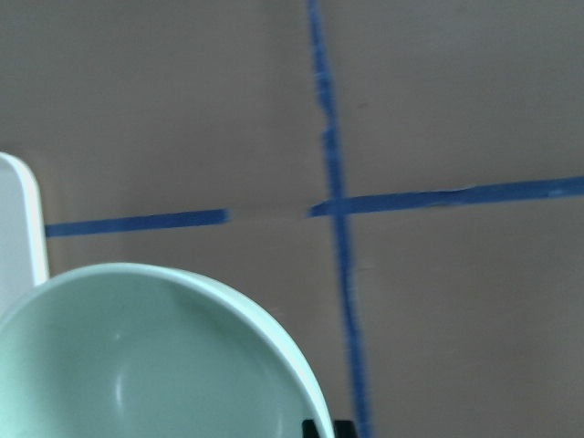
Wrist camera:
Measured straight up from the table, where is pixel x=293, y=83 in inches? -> It's 0.0 inches up.
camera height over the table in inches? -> It's 9.8 inches up.
